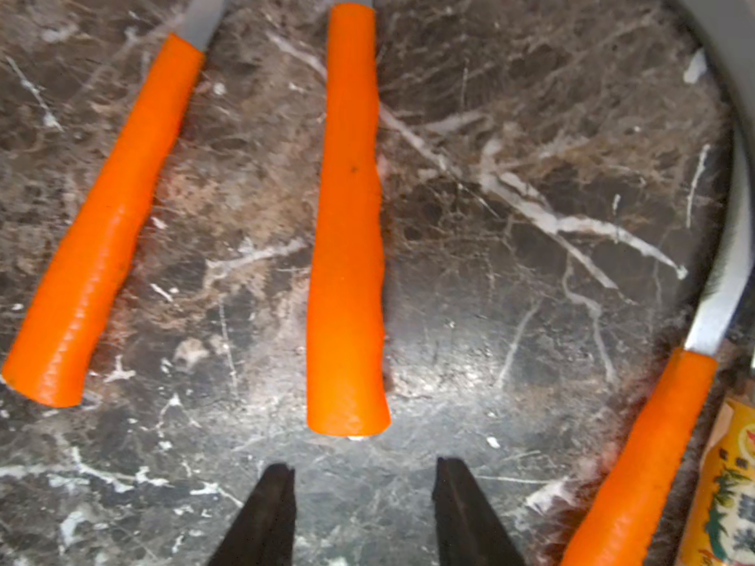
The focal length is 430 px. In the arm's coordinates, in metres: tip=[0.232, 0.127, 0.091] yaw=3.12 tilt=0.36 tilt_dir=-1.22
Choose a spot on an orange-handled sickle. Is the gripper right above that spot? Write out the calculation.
Orange-handled sickle: pixel (348, 410)
Where the gripper would land: (395, 343)
Offset right in the image ≈ -0.015 m
Offset up in the image ≈ -0.016 m
Image right, in the arm's axes = (cos(yaw), sin(yaw)) = (cos(3.12), sin(3.12)) = (-1.000, 0.022)
Image up, in the arm's axes = (-sin(yaw), cos(yaw)) = (-0.022, -1.000)
Move = offset right * image right + offset up * image up = -0.015 * (-1.000, 0.022) + (-0.016) * (-0.022, -1.000) = (0.015, 0.016) m
Target = tip + move = (0.232, 0.127) + (0.015, 0.016) = (0.247, 0.143) m
Distance to move = sqrt(0.015^2 + 0.016^2) = 0.022 m
Lined up (within 0.02 m)? 0.022 >= 0.02, so no
